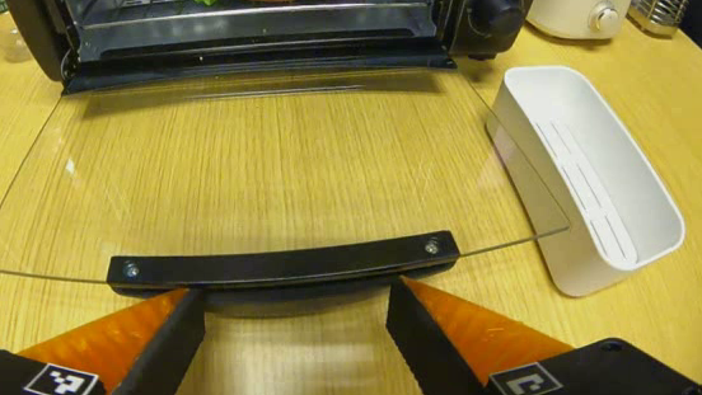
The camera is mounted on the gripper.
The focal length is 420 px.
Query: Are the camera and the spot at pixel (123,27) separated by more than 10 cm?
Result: Yep
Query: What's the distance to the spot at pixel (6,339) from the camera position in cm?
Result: 14.1 cm
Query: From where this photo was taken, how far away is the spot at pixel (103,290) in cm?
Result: 16.9 cm
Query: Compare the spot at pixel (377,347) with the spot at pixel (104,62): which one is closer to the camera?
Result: The spot at pixel (377,347)
